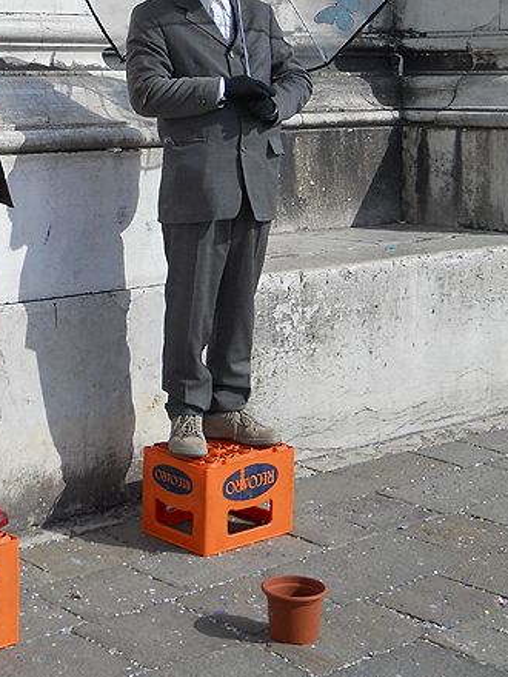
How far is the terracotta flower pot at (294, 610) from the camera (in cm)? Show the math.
Edge pixels: (294, 575), (294, 646)
Physical size ≈ 18.3 cm
Size in pixels = 646 − 575 = 71 px
Focal length ≈ 1460 px
Distance = focal length × physical size ÷ size in pixels = 1460 × 18.3 ÷ 71 = 376.3 cm
